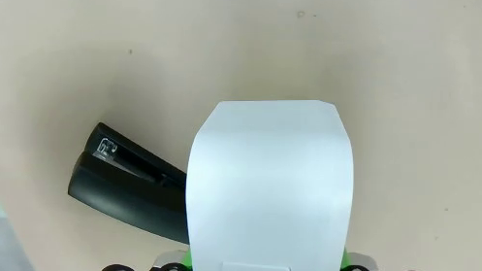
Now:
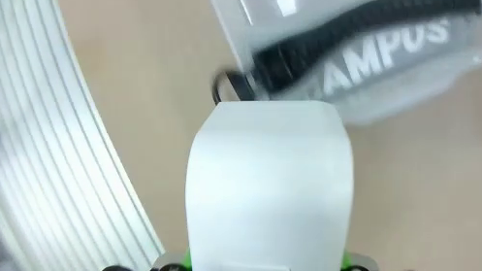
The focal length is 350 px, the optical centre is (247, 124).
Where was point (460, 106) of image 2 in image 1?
out of view
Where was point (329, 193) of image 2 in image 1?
moved
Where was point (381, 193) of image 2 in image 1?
out of view
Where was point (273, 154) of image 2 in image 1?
moved
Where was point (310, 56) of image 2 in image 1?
out of view
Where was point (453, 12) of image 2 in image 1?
out of view
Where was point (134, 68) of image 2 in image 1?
out of view
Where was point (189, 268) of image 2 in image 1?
on the gripper
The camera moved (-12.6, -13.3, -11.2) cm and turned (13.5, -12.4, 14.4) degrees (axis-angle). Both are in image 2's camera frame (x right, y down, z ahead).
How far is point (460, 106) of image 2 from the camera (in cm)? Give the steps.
In image 1: out of view, so can't triangulate
Depth ~ 30.6 cm
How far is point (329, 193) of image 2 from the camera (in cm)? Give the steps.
In image 1: it moved, so can't triangulate
Depth ~ 9.5 cm
